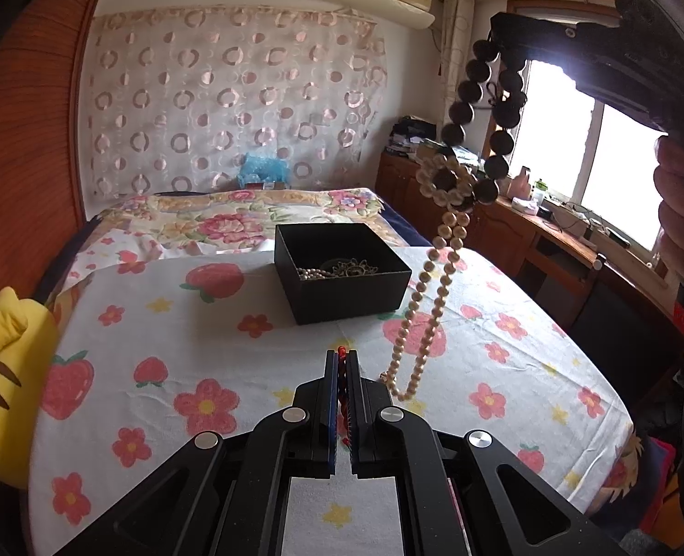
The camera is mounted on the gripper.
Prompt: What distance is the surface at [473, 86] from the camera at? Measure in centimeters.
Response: About 11.2 centimeters from the camera.

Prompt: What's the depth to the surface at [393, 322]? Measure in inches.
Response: Estimated at 12.5 inches.

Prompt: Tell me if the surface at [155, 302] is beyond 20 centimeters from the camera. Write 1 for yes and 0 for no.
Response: 1

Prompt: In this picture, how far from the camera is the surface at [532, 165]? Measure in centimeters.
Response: Close to 155.7 centimeters.

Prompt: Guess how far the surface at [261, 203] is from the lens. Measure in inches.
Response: 50.8 inches.

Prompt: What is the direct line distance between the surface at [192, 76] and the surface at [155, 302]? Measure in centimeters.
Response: Around 194.1 centimeters, point to point.

